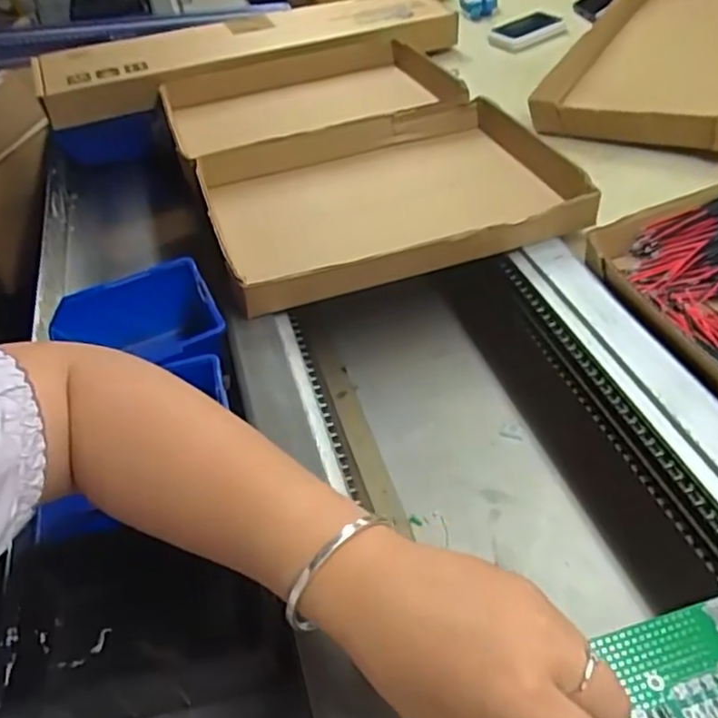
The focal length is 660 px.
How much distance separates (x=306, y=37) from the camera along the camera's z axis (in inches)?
35.45

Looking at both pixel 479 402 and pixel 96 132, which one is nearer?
pixel 479 402

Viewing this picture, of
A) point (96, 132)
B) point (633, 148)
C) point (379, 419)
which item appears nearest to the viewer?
point (379, 419)

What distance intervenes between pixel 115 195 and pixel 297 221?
344 mm

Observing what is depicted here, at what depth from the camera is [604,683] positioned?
0.229m

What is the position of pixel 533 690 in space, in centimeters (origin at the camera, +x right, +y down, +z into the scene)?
(5.7, 10.8, 21.5)

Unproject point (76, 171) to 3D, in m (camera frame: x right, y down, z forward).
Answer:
(-0.371, -0.247, 0.870)

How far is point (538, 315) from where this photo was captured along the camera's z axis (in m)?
0.521

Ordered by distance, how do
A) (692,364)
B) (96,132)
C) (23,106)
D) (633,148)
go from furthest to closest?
(23,106) → (96,132) → (633,148) → (692,364)

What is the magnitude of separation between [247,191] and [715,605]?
0.543 metres

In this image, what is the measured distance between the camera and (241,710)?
37.7 cm

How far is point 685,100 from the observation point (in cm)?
74.6

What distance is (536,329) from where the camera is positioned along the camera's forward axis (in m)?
0.528

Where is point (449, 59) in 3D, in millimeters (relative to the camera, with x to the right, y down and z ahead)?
(132, -435, 970)

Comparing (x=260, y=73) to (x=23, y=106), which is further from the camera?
(x=23, y=106)

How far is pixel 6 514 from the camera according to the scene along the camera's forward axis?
270 millimetres

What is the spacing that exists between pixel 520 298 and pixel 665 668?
0.302 m

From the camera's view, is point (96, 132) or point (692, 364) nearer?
point (692, 364)

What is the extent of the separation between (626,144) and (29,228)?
0.941 m

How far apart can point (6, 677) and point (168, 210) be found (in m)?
0.730

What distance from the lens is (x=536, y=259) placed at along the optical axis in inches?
21.25

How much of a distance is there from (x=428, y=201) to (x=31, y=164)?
32.91 inches

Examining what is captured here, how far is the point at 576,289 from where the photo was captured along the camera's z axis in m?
0.505
